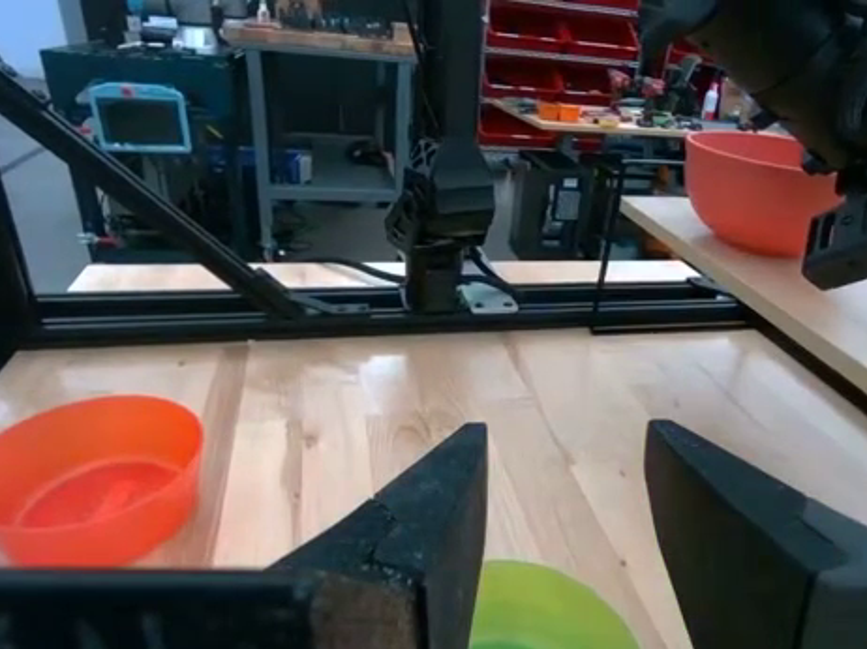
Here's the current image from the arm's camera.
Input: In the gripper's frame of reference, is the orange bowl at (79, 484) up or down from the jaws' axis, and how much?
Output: down 156 mm
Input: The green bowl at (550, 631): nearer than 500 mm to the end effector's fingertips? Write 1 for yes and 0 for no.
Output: 1
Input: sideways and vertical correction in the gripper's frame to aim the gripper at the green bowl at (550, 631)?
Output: right 12 mm and down 185 mm
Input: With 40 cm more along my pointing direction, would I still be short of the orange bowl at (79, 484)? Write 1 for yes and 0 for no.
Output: 0
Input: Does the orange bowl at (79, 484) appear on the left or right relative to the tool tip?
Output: left
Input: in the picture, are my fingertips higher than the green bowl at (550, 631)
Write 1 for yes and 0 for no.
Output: 1
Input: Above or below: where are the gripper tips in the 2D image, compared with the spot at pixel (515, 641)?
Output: above
